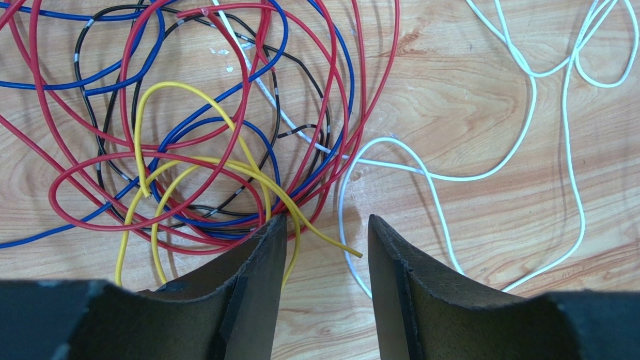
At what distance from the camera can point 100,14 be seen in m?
0.134

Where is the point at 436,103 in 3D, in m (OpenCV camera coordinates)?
(0.059, -0.039, 0.168)

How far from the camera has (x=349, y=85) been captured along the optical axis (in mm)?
158

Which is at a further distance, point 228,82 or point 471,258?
point 471,258

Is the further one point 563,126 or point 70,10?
point 563,126

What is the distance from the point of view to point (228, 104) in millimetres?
147

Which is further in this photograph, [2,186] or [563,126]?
[563,126]

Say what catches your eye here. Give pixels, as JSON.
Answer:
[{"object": "yellow cable", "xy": [334, 243]}]

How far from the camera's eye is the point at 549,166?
0.185 metres

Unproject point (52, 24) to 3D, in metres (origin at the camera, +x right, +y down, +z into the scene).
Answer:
(-0.104, -0.060, 0.132)

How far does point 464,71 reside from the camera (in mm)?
171

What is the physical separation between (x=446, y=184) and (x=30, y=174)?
0.183m

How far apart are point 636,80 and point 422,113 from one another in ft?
0.471

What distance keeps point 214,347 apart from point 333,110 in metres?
0.120

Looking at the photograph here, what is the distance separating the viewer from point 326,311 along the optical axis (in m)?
0.161

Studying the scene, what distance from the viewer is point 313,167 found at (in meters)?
0.156

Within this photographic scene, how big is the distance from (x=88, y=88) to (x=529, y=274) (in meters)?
0.235

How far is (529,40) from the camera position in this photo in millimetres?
178
